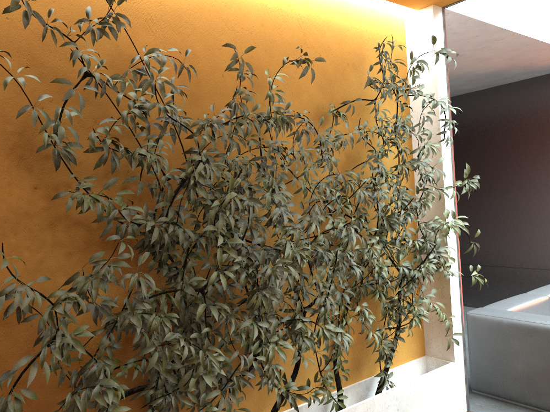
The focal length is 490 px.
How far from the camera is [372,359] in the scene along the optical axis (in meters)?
3.38

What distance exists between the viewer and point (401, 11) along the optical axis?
148 inches

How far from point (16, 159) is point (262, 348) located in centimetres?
154

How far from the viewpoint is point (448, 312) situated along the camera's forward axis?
3.56 m

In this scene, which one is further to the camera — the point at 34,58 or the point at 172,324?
the point at 172,324

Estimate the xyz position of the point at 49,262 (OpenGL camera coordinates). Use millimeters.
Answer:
(-986, -248, -2135)

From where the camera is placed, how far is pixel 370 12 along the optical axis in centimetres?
349

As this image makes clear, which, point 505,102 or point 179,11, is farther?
point 505,102

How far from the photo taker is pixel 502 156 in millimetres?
6427

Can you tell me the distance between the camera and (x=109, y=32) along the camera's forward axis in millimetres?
2336

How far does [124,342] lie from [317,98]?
73.5 inches

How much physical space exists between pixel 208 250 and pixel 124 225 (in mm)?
453

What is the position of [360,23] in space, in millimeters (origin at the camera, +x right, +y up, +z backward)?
(598, 1277, -3424)

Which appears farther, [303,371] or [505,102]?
[505,102]

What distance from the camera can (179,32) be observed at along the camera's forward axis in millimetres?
2562

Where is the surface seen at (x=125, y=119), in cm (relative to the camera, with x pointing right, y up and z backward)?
(-65, 38, -211)

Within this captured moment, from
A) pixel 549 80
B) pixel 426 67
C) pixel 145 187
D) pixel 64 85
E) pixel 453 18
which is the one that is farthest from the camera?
pixel 549 80

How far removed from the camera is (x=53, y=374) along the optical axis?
83.8 inches

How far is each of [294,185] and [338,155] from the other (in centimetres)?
44

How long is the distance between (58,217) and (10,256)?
25 centimetres

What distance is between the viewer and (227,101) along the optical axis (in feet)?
8.96

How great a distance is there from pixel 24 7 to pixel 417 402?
3.20 metres

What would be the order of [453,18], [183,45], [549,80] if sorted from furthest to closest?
[549,80]
[453,18]
[183,45]
